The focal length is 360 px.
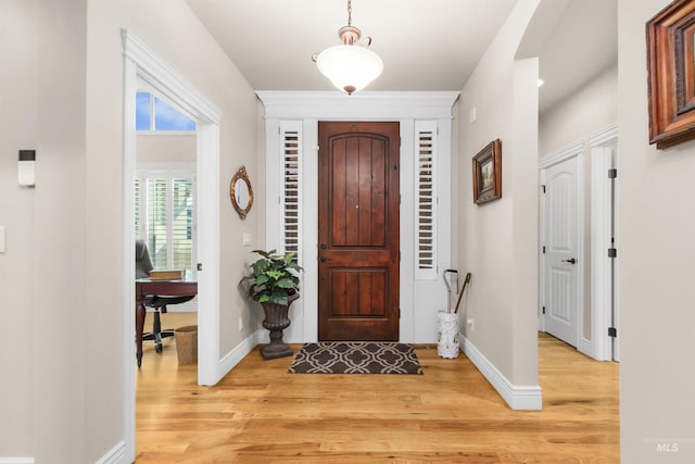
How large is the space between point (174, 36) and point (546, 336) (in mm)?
4642

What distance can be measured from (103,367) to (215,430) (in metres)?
0.83

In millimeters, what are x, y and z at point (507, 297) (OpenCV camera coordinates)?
(1156, 470, 2570)

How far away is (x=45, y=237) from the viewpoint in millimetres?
1574

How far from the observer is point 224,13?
98.8 inches

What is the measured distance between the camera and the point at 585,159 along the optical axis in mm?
3584

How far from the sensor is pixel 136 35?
6.14 ft

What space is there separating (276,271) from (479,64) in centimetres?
267

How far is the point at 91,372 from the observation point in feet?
5.23

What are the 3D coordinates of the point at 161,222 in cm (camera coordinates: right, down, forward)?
(-289, -15, 552)

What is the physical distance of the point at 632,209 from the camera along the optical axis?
127cm

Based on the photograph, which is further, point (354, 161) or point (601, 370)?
point (354, 161)

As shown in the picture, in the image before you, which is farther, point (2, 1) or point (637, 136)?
point (2, 1)

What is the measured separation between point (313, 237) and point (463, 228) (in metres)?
1.62

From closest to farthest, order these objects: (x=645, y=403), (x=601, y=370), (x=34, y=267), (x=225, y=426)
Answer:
(x=645, y=403) → (x=34, y=267) → (x=225, y=426) → (x=601, y=370)

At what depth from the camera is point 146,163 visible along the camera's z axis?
5.45 meters

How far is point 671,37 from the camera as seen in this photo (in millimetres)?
1054

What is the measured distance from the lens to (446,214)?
3.98 m

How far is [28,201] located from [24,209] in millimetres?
41

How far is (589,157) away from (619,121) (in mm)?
2616

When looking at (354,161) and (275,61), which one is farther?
(354,161)

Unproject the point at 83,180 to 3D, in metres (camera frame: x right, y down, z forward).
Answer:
(-1.16, -0.22, 1.56)

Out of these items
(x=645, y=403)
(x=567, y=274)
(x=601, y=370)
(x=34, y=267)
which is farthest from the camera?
(x=567, y=274)
